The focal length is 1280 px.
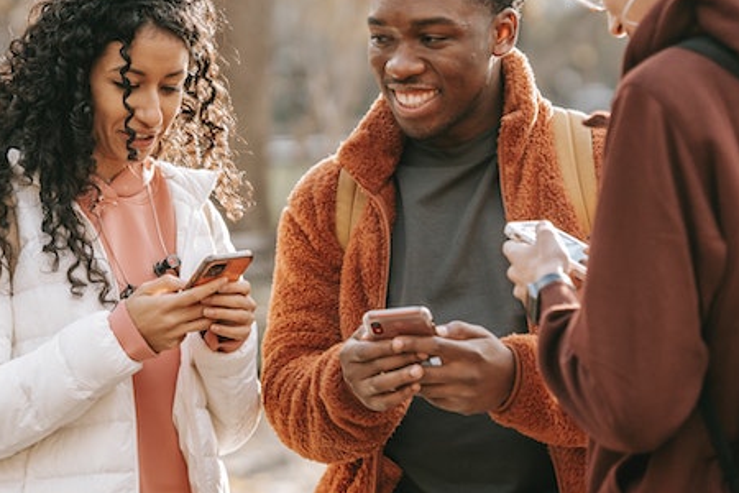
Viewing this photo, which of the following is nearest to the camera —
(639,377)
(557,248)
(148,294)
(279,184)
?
(639,377)

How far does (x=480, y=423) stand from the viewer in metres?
2.85

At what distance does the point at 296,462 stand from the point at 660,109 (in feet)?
22.9

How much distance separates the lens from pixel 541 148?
9.47 ft

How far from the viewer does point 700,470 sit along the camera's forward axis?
2053 mm

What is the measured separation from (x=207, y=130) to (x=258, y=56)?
8004 millimetres

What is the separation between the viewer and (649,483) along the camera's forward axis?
6.79 feet

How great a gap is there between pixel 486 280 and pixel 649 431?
3.14 ft

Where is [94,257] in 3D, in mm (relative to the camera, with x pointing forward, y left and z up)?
(2811, 606, -24)

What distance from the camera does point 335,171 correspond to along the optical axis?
304 centimetres

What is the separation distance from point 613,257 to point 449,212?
1039 millimetres

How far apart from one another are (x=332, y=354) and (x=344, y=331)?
15cm

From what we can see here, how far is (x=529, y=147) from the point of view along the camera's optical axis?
2.91 metres

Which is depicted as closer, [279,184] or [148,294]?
[148,294]

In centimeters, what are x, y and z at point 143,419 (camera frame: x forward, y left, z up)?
(288, 51, -39)

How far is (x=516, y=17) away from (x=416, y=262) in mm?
639

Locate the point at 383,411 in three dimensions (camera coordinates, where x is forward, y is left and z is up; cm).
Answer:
(274, -3, -35)

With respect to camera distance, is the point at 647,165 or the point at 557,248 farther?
the point at 557,248

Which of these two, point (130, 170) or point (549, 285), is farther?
point (130, 170)

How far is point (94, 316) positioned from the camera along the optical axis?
2688 mm

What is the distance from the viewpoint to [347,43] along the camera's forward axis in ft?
80.1

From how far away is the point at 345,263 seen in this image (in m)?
2.93

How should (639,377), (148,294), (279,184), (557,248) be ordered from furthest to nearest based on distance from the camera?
(279,184)
(148,294)
(557,248)
(639,377)
